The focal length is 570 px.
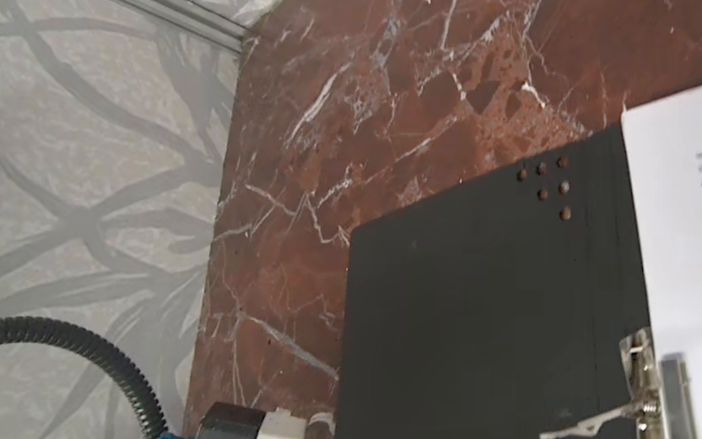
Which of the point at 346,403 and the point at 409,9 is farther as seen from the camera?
the point at 409,9

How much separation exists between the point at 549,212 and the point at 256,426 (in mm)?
179

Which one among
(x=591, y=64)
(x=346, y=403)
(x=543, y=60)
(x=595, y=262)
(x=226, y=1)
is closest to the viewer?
(x=595, y=262)

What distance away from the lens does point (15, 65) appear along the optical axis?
77.1cm

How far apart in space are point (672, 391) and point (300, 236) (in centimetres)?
39.2

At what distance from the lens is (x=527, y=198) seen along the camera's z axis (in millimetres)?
328

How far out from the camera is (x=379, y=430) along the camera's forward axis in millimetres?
402

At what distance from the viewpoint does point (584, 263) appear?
0.28 meters

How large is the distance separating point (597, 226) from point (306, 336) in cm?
29.8

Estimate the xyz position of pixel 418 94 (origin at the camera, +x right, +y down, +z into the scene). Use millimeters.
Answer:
(56, -93, 454)

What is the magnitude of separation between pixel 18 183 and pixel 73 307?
0.466 ft

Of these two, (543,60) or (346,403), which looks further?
(346,403)

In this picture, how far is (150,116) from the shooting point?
83.5 cm

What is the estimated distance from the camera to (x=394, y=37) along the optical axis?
50.5 cm

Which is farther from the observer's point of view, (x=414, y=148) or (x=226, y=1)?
(x=226, y=1)

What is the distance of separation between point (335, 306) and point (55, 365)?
0.40 m

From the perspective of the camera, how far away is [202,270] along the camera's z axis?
0.83m

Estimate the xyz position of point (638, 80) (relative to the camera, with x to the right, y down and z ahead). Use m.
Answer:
(0.153, -0.070, 0.280)

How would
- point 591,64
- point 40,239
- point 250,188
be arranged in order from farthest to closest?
point 40,239 → point 250,188 → point 591,64

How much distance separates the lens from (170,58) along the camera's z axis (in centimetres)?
86.3

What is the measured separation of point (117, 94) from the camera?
821 mm

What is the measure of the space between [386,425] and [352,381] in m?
0.05

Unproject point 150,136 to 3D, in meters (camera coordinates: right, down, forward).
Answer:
(-0.245, -0.102, 0.830)
